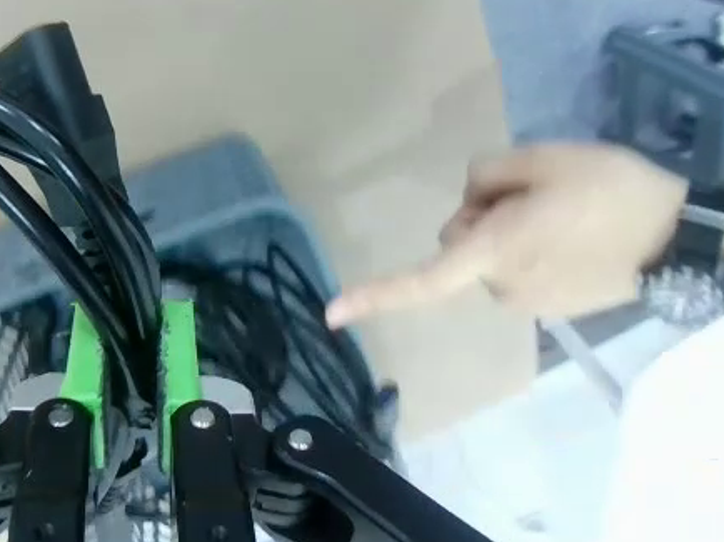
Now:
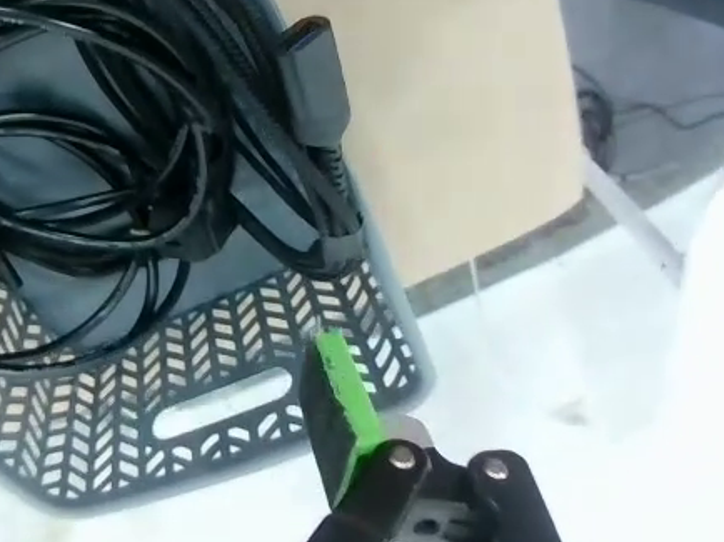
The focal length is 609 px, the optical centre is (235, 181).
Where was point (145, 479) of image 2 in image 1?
out of view
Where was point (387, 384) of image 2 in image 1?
hidden
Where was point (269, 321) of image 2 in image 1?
hidden
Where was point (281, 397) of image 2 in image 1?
hidden
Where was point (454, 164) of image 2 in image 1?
[444, 370]
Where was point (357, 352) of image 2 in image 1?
hidden
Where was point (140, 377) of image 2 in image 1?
hidden
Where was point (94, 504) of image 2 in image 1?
out of view
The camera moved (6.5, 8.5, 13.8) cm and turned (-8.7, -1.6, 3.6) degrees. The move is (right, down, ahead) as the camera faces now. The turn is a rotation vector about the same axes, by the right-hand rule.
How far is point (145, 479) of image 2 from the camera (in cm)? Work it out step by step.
In image 1: out of view, so can't triangulate
Estimated depth ≈ 29.7 cm
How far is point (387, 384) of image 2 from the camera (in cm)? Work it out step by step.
In image 1: hidden, so can't triangulate
Estimated depth ≈ 27.6 cm
